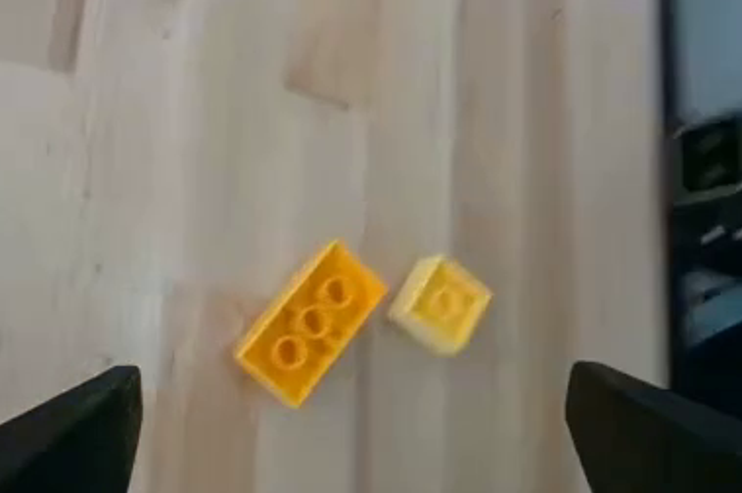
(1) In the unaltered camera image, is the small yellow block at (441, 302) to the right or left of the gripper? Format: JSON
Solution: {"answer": "right"}
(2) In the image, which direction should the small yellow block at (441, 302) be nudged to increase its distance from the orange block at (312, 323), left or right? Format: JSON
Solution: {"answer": "right"}
